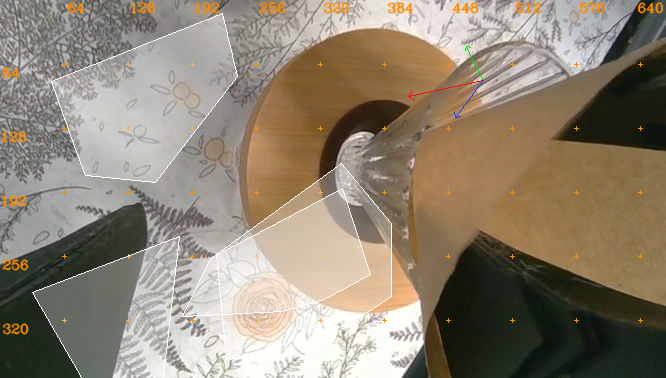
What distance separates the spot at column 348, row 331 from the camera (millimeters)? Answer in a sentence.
I'd say 319 millimeters.
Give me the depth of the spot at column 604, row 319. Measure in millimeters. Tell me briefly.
72 millimeters or so.
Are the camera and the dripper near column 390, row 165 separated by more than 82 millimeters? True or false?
True
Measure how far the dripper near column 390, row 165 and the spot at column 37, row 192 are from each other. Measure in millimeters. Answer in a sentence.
I'd say 182 millimeters.
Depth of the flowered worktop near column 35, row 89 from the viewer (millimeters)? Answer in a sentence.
That's 227 millimeters.
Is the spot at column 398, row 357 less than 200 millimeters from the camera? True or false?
False
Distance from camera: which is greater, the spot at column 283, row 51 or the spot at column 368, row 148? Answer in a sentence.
The spot at column 283, row 51, it's more distant.
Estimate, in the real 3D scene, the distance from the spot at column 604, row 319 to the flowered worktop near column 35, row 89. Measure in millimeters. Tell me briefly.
Approximately 252 millimeters.
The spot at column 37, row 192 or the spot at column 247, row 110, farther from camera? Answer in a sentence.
It's the spot at column 247, row 110.
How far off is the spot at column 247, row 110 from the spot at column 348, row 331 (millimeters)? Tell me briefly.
Best guess: 154 millimeters.
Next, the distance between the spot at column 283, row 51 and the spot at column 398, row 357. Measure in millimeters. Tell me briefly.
Somewhere around 214 millimeters.
